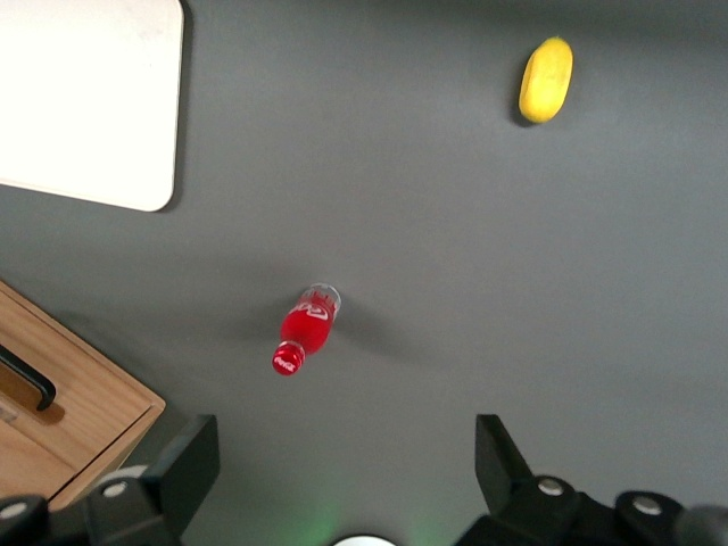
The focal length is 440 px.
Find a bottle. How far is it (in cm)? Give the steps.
Position in the image: (307, 324)
Edge pixels: (284, 319), (325, 339)
Apparent size = sqrt((325 - 284)^2 + (339 - 319)^2) = 46 px
True size ≈ 5.0 cm
Depth = focal length * true size / apparent size = 440 * 5.0 / 46 = 47.8 cm
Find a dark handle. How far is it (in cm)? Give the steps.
Position in the image: (8, 358)
Edge pixels: (10, 350), (50, 404)
Apparent size = sqrt((50 - 10)^2 + (404 - 350)^2) = 67 px
True size ≈ 7.9 cm
Depth = focal length * true size / apparent size = 440 * 7.9 / 67 = 51.9 cm
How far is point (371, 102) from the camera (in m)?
0.532
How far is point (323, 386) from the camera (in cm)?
63.4
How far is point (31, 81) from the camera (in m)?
0.545
